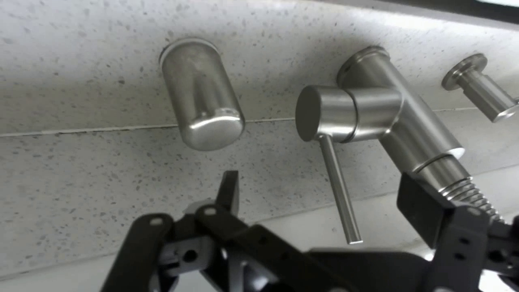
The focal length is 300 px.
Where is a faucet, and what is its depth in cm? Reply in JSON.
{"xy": [414, 122], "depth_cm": 23.2}
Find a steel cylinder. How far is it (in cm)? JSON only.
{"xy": [201, 93], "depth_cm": 18.2}
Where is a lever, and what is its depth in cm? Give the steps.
Position in the image: (340, 190)
Edges: (323, 136), (355, 244)
Span in pixels = √((355 - 323)² + (244 - 136)²) = 113 px
Physical span ≈ 7.8 cm
Depth = focal length × physical span / span in pixels = 300 × 7.8 / 113 = 20.7 cm
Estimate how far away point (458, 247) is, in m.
0.087
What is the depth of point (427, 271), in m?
0.076
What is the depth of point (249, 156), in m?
0.270
